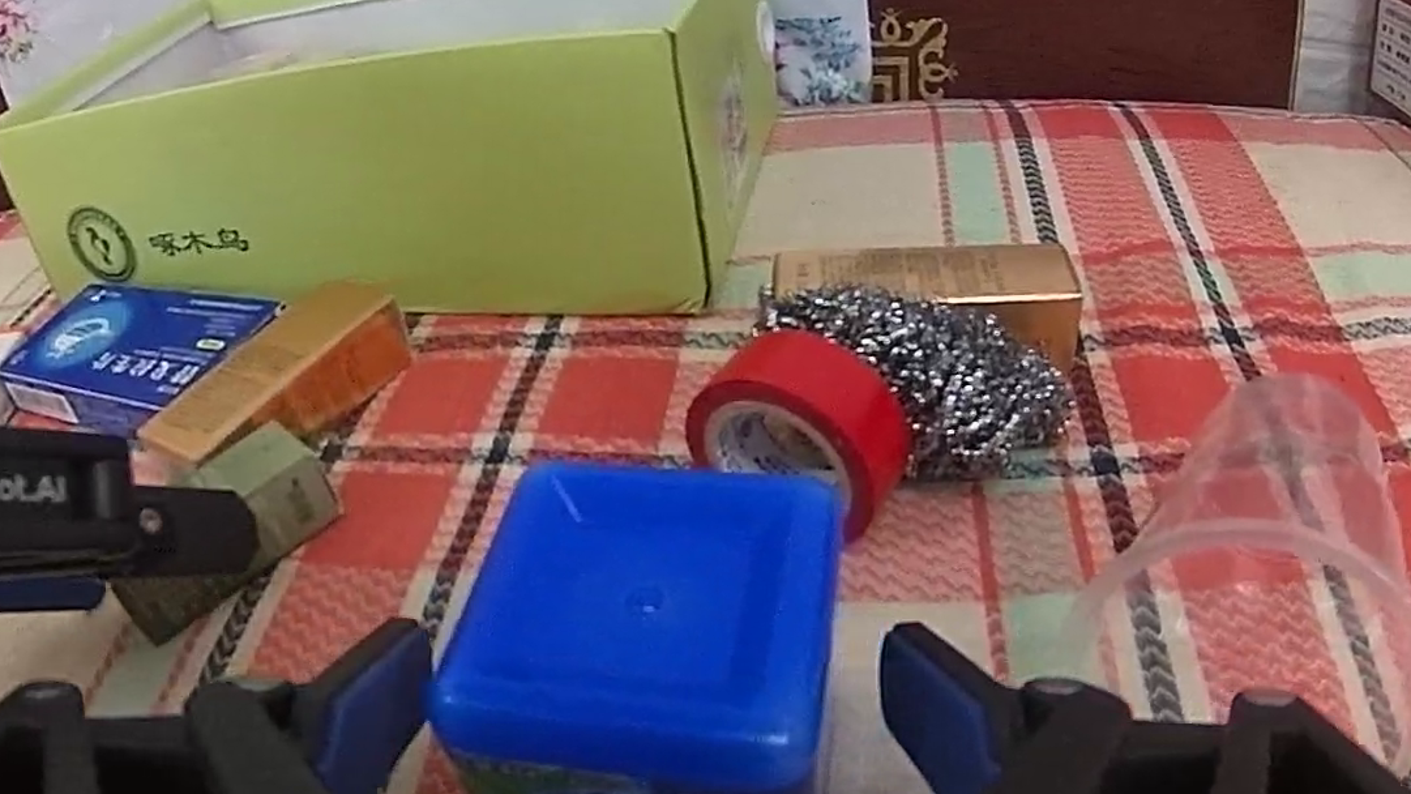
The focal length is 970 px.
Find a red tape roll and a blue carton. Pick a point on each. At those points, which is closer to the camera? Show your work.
Red tape roll: pixel (796, 405), depth ≈ 19.3 cm
Blue carton: pixel (631, 687), depth ≈ 12.7 cm
Compare the depths: 12.7 < 19.3
Closer: blue carton
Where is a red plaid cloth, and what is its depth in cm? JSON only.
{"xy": [1218, 269], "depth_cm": 26.9}
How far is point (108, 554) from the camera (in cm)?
12.9
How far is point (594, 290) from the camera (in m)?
0.288
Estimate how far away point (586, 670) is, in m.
0.131
